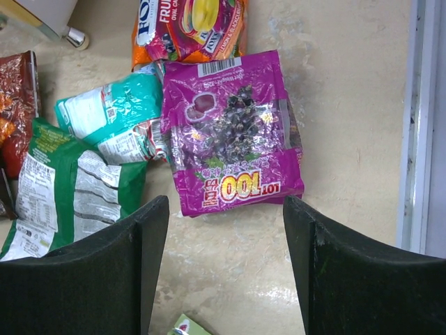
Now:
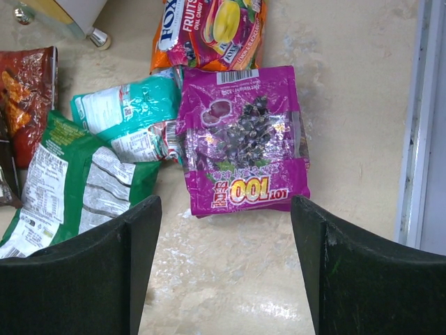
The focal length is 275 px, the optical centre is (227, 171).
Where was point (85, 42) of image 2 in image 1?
[64, 44]
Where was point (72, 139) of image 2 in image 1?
[57, 145]
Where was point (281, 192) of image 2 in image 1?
[273, 186]
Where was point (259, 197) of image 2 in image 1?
[251, 193]
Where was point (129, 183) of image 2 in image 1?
[117, 185]
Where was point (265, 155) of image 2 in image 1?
[254, 148]
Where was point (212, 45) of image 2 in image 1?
[192, 35]
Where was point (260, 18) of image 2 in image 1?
[241, 1]
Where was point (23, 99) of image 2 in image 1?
[5, 108]
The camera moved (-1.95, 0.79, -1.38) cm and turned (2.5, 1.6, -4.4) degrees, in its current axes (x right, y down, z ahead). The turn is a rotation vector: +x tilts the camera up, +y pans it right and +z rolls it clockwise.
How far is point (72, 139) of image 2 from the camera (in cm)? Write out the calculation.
Same point in image 1: (57, 145)
Lens distortion: small
Corrected for the turn = (57, 145) rotated by (-2.5, -1.6, 4.4) degrees = (49, 143)
Disparity in x = 49 - 72 = -23 px
Pixels from centre = 49 - 227 = -178 px
Depth = (focal length · move right - pixels from centre · move ahead) / disparity = (275 · (-1.95) - (-178) · (-1.38)) / (-23) = (-536.25 - 245.64) / (-23) = -781.89 / (-23) = 34.0 cm
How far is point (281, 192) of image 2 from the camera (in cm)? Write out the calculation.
Same point in image 1: (273, 186)
Lens distortion: small
Corrected for the turn = (273, 186) rotated by (-2.5, -1.6, 4.4) degrees = (264, 201)
Disparity in x = 264 - 281 = -17 px
Pixels from centre = 264 - 227 = 37 px
Depth = (focal length · move right - pixels from centre · move ahead) / disparity = (275 · (-1.95) - 37 · (-1.38)) / (-17) = (-536.25 - (-51.06)) / (-17) = -485.19 / (-17) = 28.5 cm
